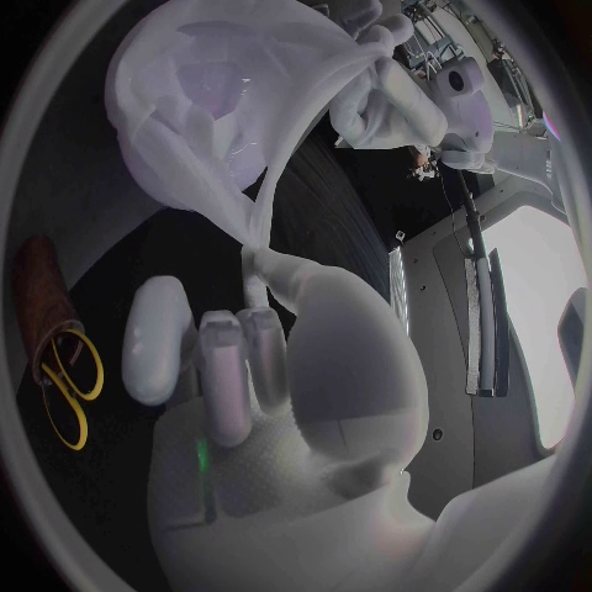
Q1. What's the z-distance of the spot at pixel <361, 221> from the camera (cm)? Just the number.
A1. 203

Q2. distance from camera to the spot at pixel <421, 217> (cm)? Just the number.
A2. 219

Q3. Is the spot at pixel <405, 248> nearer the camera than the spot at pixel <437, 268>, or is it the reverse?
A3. spot at pixel <437, 268>

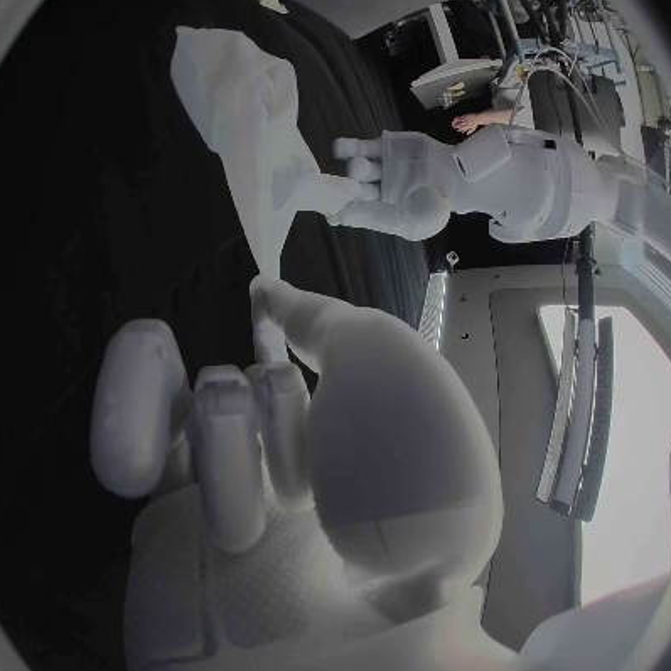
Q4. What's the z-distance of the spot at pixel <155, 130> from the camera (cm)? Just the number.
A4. 32

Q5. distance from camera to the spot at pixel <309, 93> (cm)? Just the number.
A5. 73

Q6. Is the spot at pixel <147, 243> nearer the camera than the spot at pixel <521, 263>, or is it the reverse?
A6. spot at pixel <147, 243>

